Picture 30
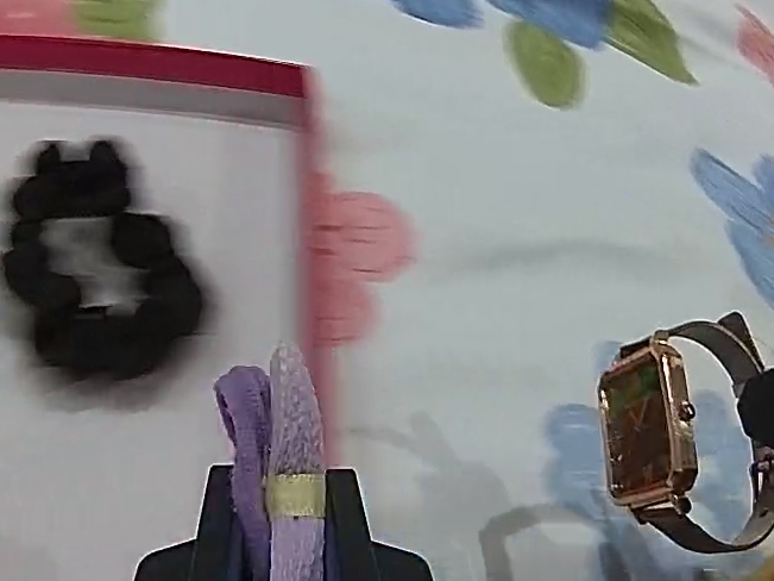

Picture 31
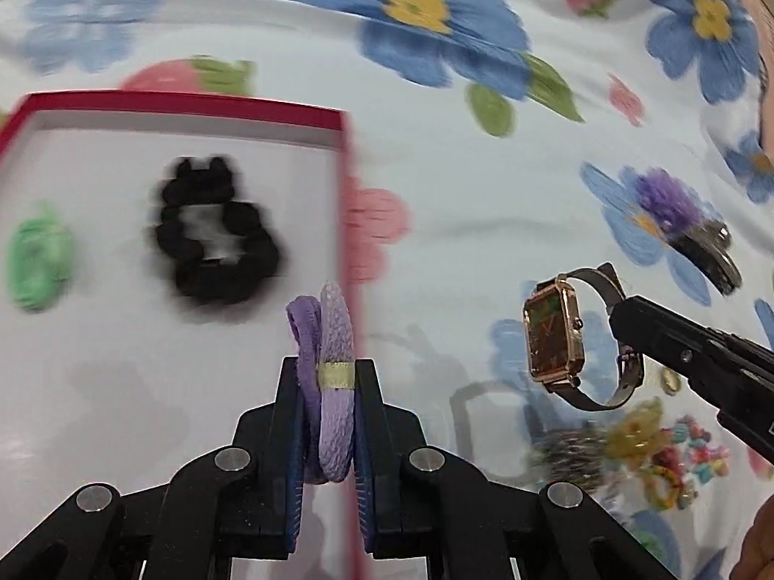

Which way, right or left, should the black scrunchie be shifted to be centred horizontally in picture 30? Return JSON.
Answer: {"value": "right"}
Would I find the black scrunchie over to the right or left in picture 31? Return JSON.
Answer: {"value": "left"}
